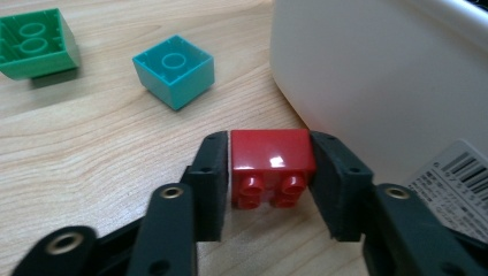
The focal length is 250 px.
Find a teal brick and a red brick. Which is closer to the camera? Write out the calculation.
Teal brick: pixel (174, 70), depth: about 13.4 cm
Red brick: pixel (271, 155), depth: about 8.4 cm
Compare the depths: 8.4 < 13.4
Answer: red brick
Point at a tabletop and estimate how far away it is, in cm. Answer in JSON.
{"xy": [86, 150], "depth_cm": 12.6}
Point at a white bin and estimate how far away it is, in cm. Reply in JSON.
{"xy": [368, 74], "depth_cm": 7.8}
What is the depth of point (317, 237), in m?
0.108
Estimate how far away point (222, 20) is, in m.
0.201
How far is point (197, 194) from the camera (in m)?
0.071
